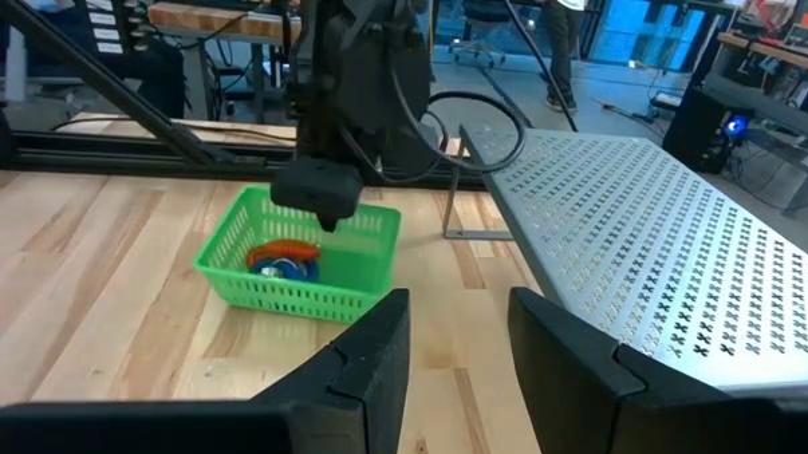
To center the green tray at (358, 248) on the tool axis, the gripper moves 81 mm to the left and 110 mm down.
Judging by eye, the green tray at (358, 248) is 447 mm from the camera.
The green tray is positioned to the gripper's left.
